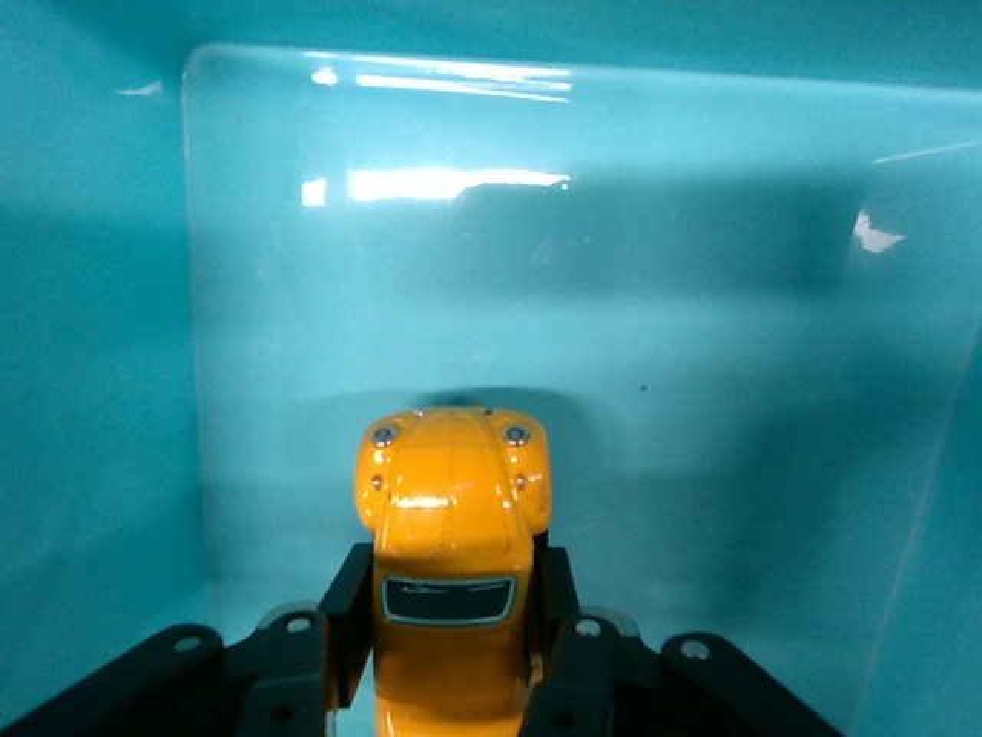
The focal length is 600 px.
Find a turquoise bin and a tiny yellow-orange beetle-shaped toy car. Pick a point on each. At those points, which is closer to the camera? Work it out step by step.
Turquoise bin: pixel (672, 229), depth ≈ 16.2 cm
Tiny yellow-orange beetle-shaped toy car: pixel (451, 479), depth ≈ 13.5 cm
Comparison: 13.5 < 16.2
Answer: tiny yellow-orange beetle-shaped toy car
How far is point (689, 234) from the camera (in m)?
0.162
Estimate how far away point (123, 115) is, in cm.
14.8
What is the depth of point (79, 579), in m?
0.150
